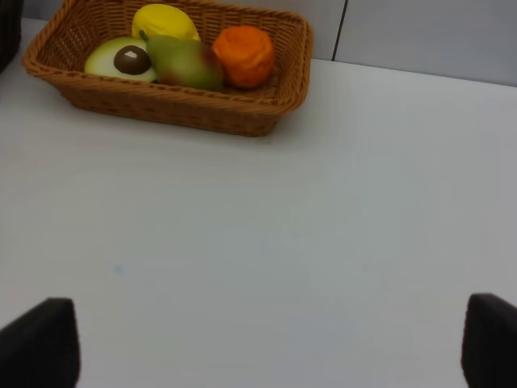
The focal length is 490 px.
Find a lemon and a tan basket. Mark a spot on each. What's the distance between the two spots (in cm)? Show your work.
Lemon: at (157, 19), depth ~ 56.0 cm
Tan basket: at (83, 23), depth ~ 59.8 cm
Difference across the image ~ 9.7 cm
Depth difference = 59.8 - 56.0 = 3.8 cm
Total distance = sqrt(difference across the image**2 + depth difference**2) = sqrt(9.7**2 + 3.8**2) = 10.4 cm
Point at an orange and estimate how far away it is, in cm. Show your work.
Position in the image: (243, 48)
Edges: (234, 26), (259, 85)
Size in pixels = sqrt((259 - 234)**2 + (85 - 26)**2) = 64 px
Real size ~ 7.3 cm
Depth = focal length * real size / size in pixels = 490 * 7.3 / 64 = 55.9 cm
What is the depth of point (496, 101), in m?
0.641
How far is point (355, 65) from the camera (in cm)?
67.1
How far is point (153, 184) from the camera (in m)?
0.493
